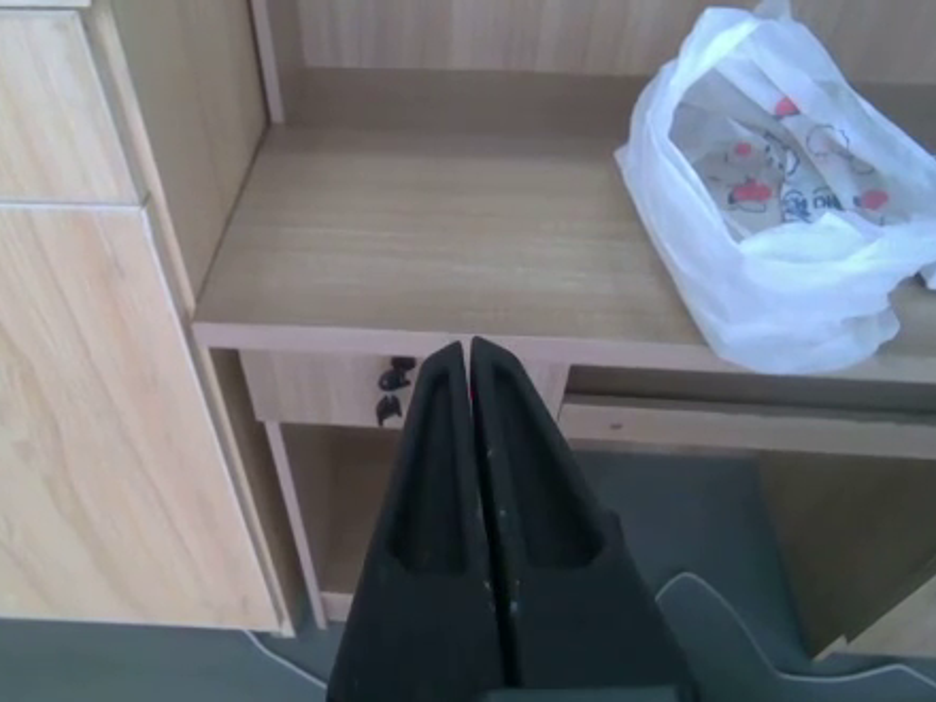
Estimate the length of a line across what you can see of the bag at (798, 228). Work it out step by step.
Actual size ≈ 25.0 cm
Endpoints: (656, 78), (896, 331)
Size in the image = √((896 - 656)² + (331 - 78)²) = 349 px
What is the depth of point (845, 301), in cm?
43.4
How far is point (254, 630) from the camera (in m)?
0.929
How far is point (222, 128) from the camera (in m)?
0.540
